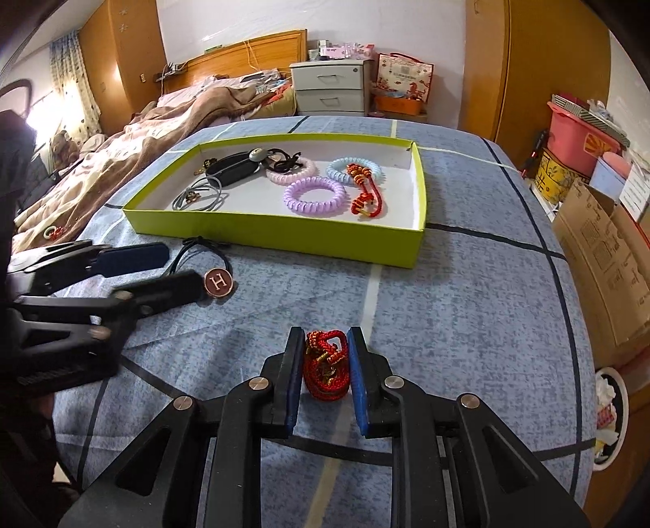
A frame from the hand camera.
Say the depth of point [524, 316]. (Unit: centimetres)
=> 12.4 cm
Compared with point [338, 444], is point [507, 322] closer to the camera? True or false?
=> false
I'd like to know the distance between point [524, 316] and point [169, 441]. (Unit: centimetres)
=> 19.2 cm
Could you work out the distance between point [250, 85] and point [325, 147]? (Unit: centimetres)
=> 140.1 cm
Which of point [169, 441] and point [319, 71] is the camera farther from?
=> point [319, 71]
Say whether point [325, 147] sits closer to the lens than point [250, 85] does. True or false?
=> true
